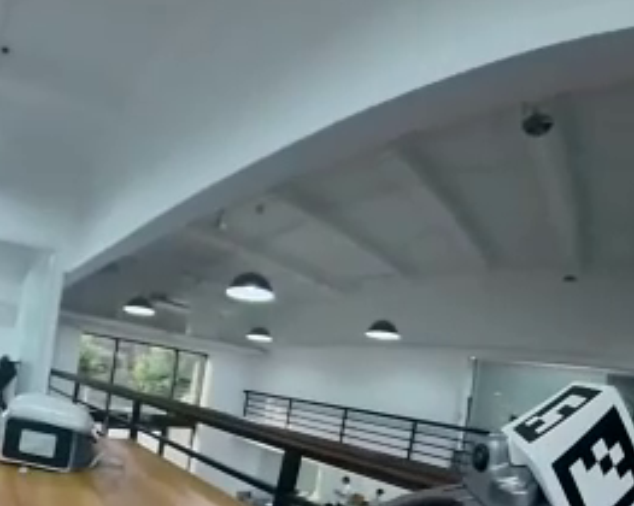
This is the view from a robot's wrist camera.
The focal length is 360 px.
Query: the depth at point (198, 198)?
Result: That's 211.5 cm.
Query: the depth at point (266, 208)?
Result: That's 519.3 cm.
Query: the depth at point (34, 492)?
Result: That's 61.2 cm.
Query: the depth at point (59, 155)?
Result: That's 368.4 cm.
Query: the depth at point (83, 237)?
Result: That's 339.9 cm.
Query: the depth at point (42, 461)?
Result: That's 77.9 cm.
